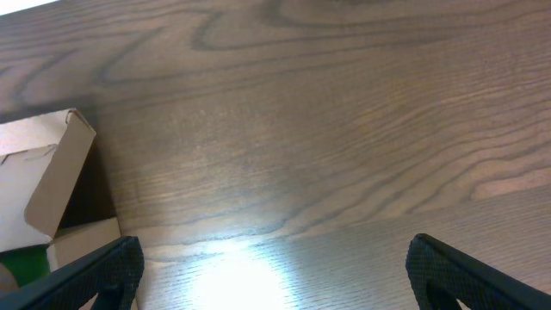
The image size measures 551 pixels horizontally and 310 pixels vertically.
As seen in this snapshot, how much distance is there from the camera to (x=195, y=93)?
0.34 meters

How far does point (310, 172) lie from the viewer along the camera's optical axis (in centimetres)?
33.5

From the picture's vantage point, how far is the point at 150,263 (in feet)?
1.14

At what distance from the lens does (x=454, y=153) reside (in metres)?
0.33

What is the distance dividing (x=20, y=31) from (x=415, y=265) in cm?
48.8

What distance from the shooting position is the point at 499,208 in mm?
325

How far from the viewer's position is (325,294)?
0.34m

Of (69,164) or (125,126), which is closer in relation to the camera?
(69,164)

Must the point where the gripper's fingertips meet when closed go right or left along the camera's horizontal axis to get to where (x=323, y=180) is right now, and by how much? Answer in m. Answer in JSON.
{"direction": "right", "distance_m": 0.060}

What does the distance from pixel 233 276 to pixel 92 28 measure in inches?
13.97

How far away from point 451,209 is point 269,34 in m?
0.30

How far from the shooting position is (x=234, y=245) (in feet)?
1.12

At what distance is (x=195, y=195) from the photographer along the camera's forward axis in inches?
13.50

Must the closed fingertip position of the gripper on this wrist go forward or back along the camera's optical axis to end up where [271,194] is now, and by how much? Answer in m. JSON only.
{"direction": "forward", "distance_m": 0.243}

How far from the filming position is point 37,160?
0.31 metres

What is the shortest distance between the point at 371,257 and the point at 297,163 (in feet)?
0.47

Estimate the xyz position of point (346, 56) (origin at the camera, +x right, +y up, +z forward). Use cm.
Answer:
(8.7, 11.6, 33.1)

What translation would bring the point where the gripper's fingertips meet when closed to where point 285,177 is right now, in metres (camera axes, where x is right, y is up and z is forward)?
(0.015, 0.006, 0.242)

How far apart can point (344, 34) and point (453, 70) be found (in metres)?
0.13

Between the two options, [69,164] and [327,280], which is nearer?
[69,164]

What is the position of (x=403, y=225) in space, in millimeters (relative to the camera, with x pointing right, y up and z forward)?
(155, -85, 331)

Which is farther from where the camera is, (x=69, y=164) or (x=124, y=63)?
(x=124, y=63)

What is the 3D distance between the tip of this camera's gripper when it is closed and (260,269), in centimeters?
26.8

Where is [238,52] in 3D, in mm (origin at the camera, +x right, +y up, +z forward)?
(-42, 123, 337)

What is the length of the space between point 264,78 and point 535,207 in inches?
13.87
